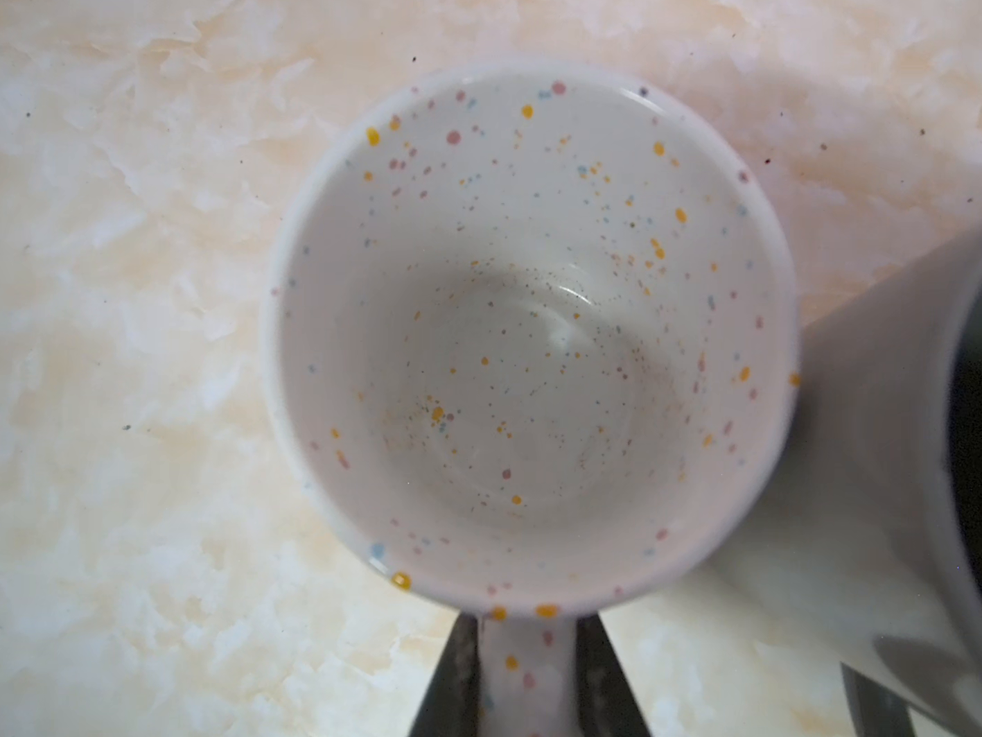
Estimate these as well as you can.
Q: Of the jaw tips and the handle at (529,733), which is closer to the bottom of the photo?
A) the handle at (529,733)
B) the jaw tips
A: A)
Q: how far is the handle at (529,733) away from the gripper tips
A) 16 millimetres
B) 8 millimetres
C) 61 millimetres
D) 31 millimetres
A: D)
